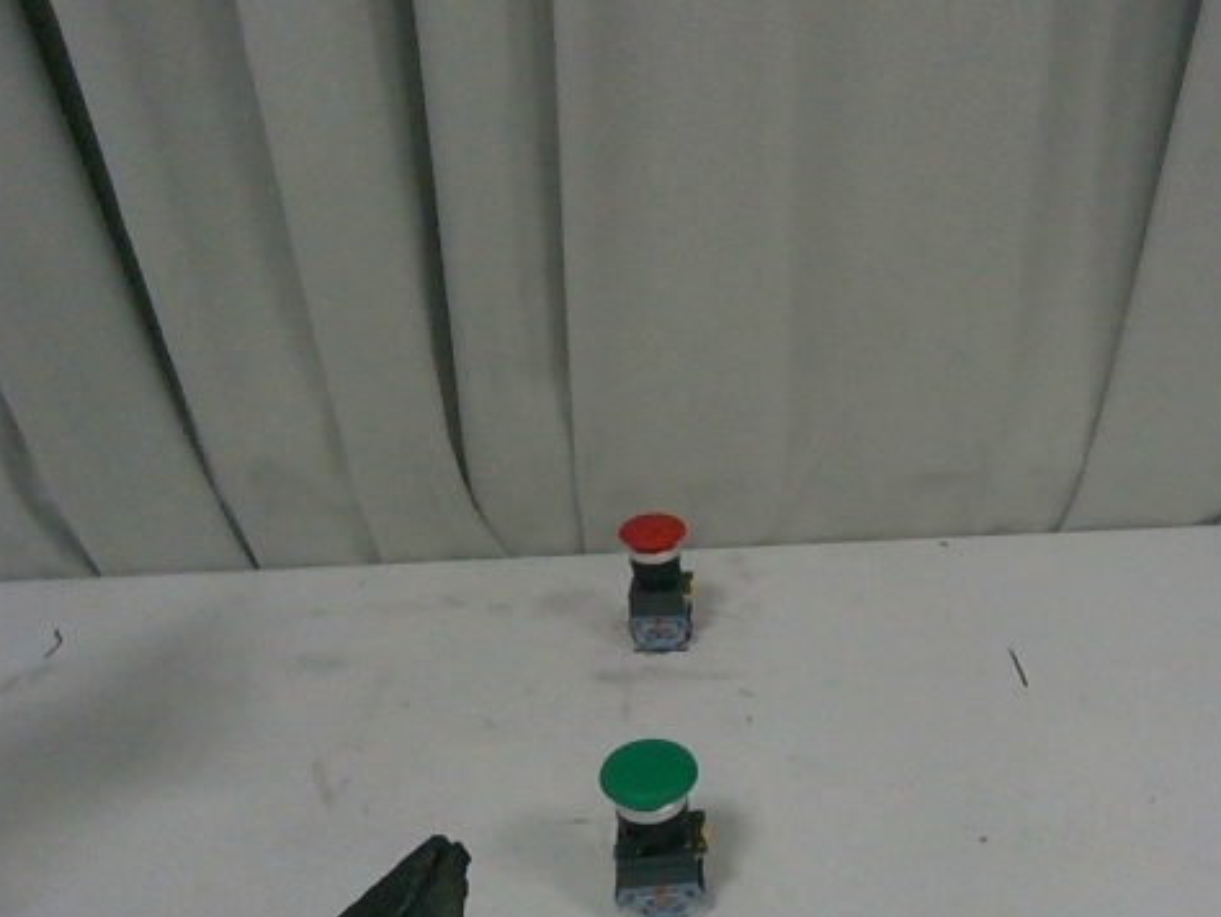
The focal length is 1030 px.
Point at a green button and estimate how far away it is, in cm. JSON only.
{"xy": [647, 776], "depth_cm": 40.2}
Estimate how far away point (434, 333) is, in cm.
61.2
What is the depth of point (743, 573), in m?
0.687
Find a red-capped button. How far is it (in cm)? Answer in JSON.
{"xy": [653, 531], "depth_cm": 57.9}
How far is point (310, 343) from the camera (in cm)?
61.0
